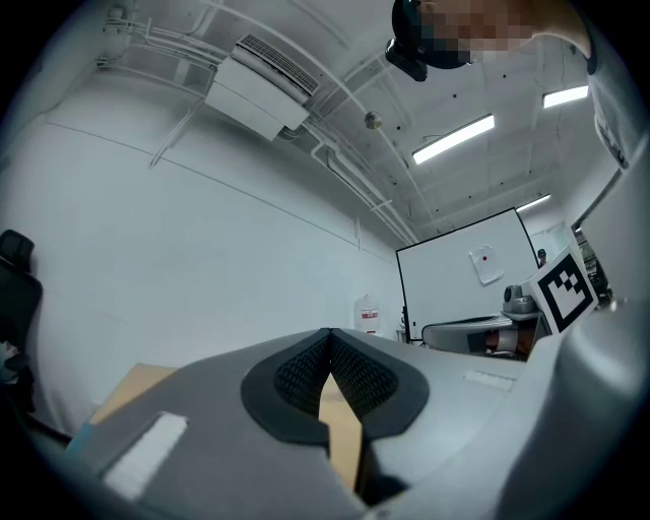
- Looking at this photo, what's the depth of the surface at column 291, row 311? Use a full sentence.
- The camera sees the surface at column 291, row 311 at a depth of 3.9 ft.
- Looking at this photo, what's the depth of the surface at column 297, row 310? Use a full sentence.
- The camera sees the surface at column 297, row 310 at a depth of 4.0 ft.
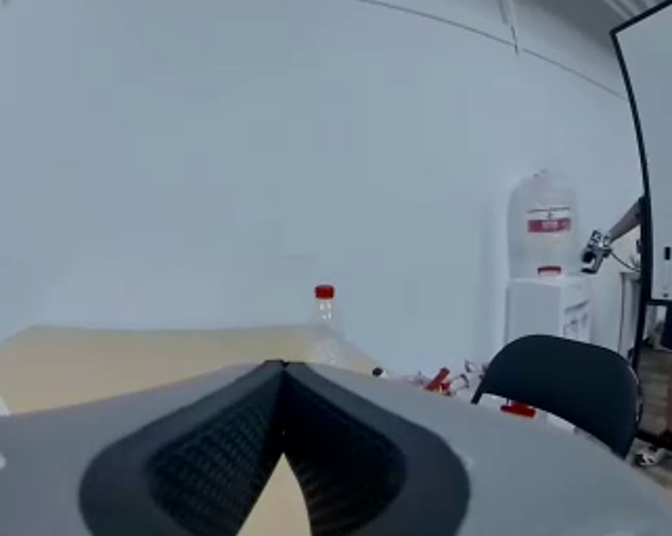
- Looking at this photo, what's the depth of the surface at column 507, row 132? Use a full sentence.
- The camera sees the surface at column 507, row 132 at a depth of 4.5 ft.
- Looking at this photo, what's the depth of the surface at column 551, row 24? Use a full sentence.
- The camera sees the surface at column 551, row 24 at a depth of 4.9 ft.
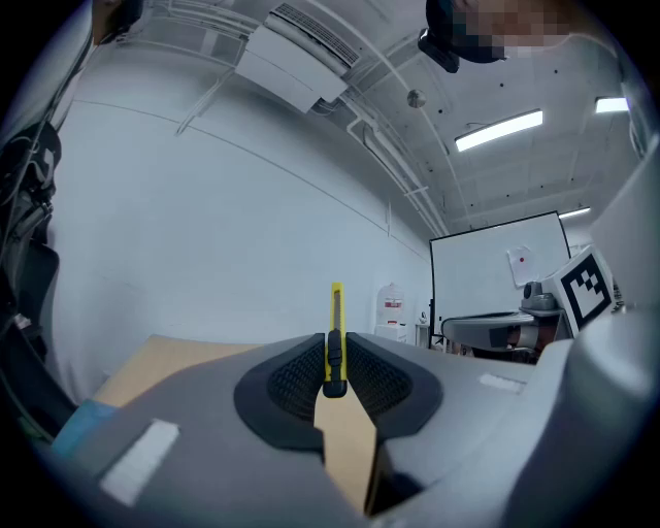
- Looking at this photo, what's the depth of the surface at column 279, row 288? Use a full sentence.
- The camera sees the surface at column 279, row 288 at a depth of 3.3 ft.
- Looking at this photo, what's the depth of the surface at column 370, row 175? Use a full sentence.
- The camera sees the surface at column 370, row 175 at a depth of 6.6 ft.
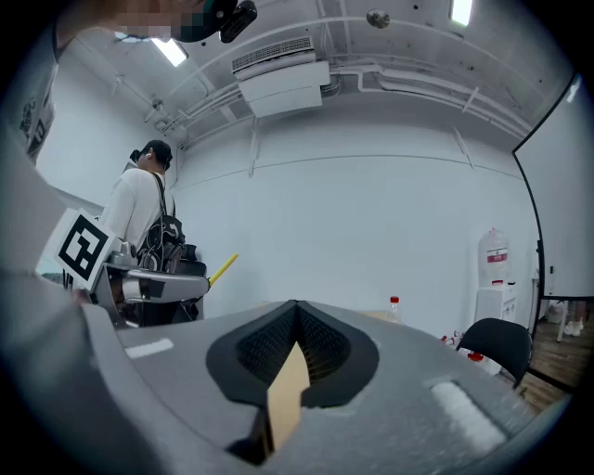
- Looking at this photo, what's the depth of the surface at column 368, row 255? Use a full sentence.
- The camera sees the surface at column 368, row 255 at a depth of 3.1 ft.
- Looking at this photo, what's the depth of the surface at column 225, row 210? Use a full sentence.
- The camera sees the surface at column 225, row 210 at a depth of 4.6 ft.
